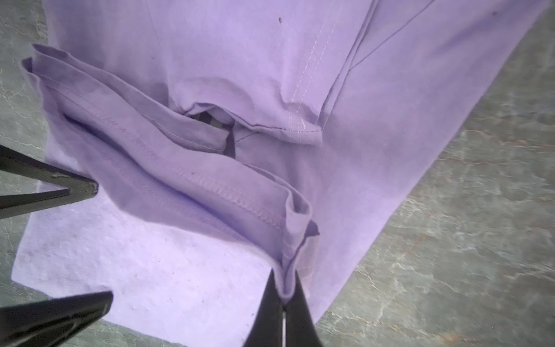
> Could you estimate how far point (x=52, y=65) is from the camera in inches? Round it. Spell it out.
five inches
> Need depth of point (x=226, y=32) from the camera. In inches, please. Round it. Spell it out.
five inches
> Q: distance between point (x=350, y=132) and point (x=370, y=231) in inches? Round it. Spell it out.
three inches
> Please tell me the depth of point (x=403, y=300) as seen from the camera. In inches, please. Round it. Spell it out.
seven inches
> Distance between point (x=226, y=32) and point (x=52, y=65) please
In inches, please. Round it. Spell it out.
five inches
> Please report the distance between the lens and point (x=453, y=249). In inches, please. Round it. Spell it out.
six inches
